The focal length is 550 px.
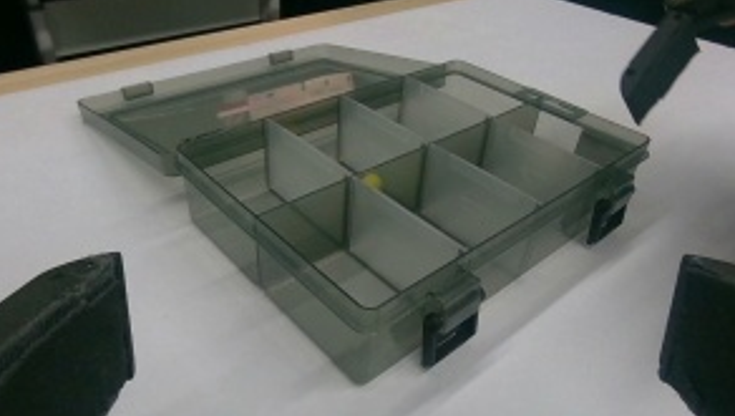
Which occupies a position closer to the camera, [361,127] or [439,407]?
[439,407]

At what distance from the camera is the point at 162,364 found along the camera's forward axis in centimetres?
19.6

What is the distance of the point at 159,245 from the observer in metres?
0.249

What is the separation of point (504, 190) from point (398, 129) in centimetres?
6.4

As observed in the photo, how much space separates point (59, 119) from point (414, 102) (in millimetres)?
222

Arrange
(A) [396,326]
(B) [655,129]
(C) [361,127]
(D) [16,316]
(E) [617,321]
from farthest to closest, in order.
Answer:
(B) [655,129]
(C) [361,127]
(E) [617,321]
(A) [396,326]
(D) [16,316]

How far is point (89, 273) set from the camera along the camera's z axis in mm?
77

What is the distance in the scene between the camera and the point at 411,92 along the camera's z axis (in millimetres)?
322

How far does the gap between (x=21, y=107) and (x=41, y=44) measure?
4.078 feet

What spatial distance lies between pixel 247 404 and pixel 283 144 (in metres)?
0.126

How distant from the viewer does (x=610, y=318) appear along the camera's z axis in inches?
9.15

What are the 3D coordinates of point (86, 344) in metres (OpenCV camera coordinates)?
(-0.039, 0.019, 0.073)

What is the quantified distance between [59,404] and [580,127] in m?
0.288

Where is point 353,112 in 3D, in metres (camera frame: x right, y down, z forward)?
(-0.008, -0.050, 0.292)

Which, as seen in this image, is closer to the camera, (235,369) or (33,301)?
(33,301)

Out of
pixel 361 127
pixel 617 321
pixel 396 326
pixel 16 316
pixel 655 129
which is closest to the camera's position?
pixel 16 316

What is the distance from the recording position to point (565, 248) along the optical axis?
10.58 inches

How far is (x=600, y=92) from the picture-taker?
43.2 centimetres

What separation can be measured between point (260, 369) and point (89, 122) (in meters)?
0.217

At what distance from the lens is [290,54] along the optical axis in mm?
437

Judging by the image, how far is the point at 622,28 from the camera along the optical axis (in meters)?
0.564

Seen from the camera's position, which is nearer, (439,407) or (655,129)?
(439,407)

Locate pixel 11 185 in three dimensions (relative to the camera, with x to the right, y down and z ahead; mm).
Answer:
(-187, -12, 279)
